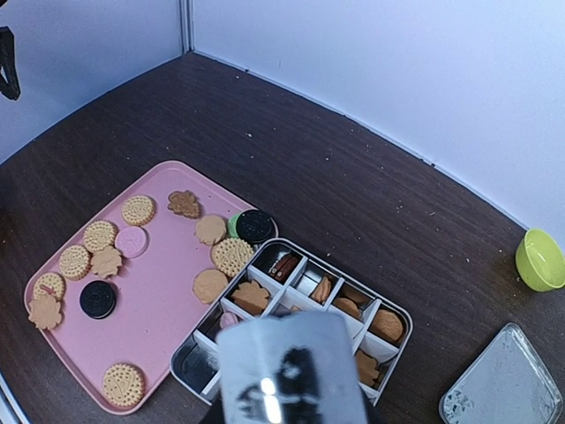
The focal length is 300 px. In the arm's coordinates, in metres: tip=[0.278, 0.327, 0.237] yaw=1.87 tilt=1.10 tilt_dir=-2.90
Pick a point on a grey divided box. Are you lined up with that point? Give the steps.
Grey divided box: pixel (199, 349)
Where the gripper would land if it went straight down: (266, 400)
Gap right in the picture ~ -0.068 m
Gap up in the picture ~ 0.046 m
Picture right, in the arm's axes = (cos(yaw), sin(yaw)) = (cos(1.87), sin(1.87)) = (-0.295, 0.956)
Picture up, in the arm's axes = (-sin(yaw), cos(yaw)) = (-0.956, -0.295)
Move = gap right * picture right + gap up * picture up = -0.068 * (-0.295, 0.956) + 0.046 * (-0.956, -0.295) = (-0.024, -0.079) m
Target = tip + move = (0.278, 0.327) + (-0.024, -0.079) = (0.254, 0.248) m
Length of the move = sqrt((-0.024)**2 + (-0.079)**2) = 0.083 m
Lined up (within 0.02 m)? 0.083 >= 0.02, so no
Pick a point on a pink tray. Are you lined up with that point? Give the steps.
Pink tray: pixel (157, 311)
Where the gripper would land if it went straight down: (266, 400)
Gap right in the picture ~ -0.125 m
Gap up in the picture ~ 0.089 m
Picture right, in the arm's axes = (cos(yaw), sin(yaw)) = (cos(1.87), sin(1.87)) = (-0.295, 0.956)
Picture up, in the arm's axes = (-sin(yaw), cos(yaw)) = (-0.956, -0.295)
Move = gap right * picture right + gap up * picture up = -0.125 * (-0.295, 0.956) + 0.089 * (-0.956, -0.295) = (-0.048, -0.146) m
Target = tip + move = (0.278, 0.327) + (-0.048, -0.146) = (0.230, 0.181) m
Length of the move = sqrt((-0.048)**2 + (-0.146)**2) = 0.154 m
Lined up (within 0.02 m)? 0.154 >= 0.02, so no
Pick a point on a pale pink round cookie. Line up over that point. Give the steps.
Pale pink round cookie: pixel (132, 238)
Where the gripper would land if it went straight down: (266, 400)
Gap right in the picture ~ -0.178 m
Gap up in the picture ~ 0.178 m
Picture right, in the arm's axes = (cos(yaw), sin(yaw)) = (cos(1.87), sin(1.87)) = (-0.295, 0.956)
Picture up, in the arm's axes = (-sin(yaw), cos(yaw)) = (-0.956, -0.295)
Move = gap right * picture right + gap up * picture up = -0.178 * (-0.295, 0.956) + 0.178 * (-0.956, -0.295) = (-0.118, -0.223) m
Target = tip + move = (0.278, 0.327) + (-0.118, -0.223) = (0.160, 0.104) m
Length of the move = sqrt((-0.118)**2 + (-0.223)**2) = 0.252 m
Lined up before moving (within 0.02 m)? 0.252 >= 0.02, so no
